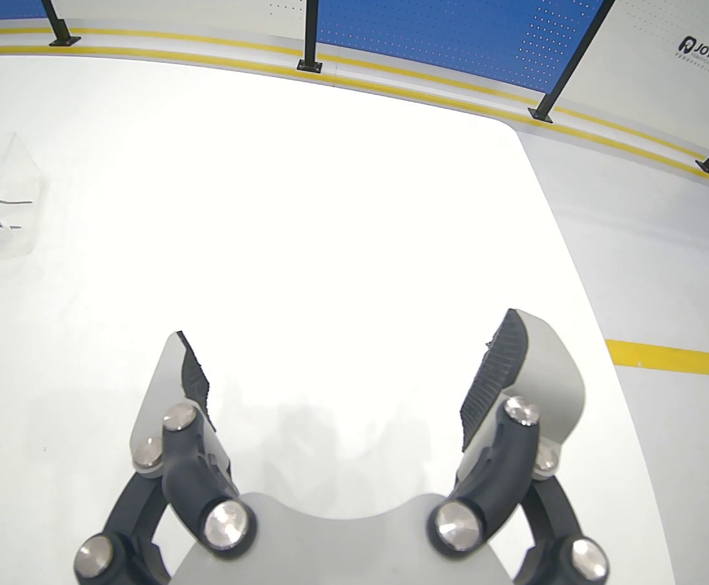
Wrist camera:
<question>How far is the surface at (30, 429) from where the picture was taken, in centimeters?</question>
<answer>15.8 centimeters.</answer>
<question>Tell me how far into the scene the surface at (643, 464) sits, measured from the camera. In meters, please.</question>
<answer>0.195 meters.</answer>
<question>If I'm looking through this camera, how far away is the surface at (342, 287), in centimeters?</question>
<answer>24.1 centimeters.</answer>
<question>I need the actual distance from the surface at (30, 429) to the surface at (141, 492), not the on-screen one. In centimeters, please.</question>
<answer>15.7 centimeters.</answer>
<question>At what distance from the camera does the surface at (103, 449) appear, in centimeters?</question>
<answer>15.9 centimeters.</answer>
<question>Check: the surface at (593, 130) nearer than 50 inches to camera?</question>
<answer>No.</answer>
